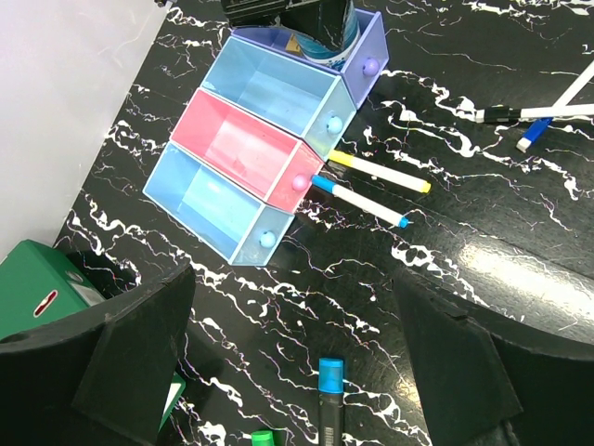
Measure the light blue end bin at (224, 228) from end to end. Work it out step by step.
Real size ≈ 18.4 cm
Endpoints: (151, 174), (275, 248)
Size in the image = √((275 - 151)² + (248 - 174)²) = 144 px
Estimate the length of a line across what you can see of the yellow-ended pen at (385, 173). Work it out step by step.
Real size ≈ 12.2 cm
Endpoints: (329, 154), (429, 188)
Size in the image = √((429 - 329)² + (188 - 154)²) = 106 px
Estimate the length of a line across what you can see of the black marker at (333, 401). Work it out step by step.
Real size ≈ 2.4 cm
Endpoints: (319, 401), (342, 401)
Size in the image = 342 - 319 = 23 px
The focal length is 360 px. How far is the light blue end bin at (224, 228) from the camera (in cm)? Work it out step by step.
Depth = focal length · real size / size in the image = 360 · 18.4 / 144 = 46.0 cm
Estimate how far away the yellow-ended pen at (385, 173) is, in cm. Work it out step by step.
Depth = focal length · real size / size in the image = 360 · 12.2 / 106 = 41.4 cm
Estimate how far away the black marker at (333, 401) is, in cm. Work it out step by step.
Depth = focal length · real size / size in the image = 360 · 2.4 / 23 = 37.6 cm
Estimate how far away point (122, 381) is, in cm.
8.9
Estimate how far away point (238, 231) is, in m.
0.468
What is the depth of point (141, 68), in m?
0.598
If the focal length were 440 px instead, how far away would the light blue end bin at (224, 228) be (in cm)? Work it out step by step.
Depth = focal length · real size / size in the image = 440 · 18.4 / 144 = 56.2 cm
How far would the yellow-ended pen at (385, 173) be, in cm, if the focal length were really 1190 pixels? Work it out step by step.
Depth = focal length · real size / size in the image = 1190 · 12.2 / 106 = 137.0 cm
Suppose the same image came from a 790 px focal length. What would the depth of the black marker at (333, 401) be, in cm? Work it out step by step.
Depth = focal length · real size / size in the image = 790 · 2.4 / 23 = 82.4 cm
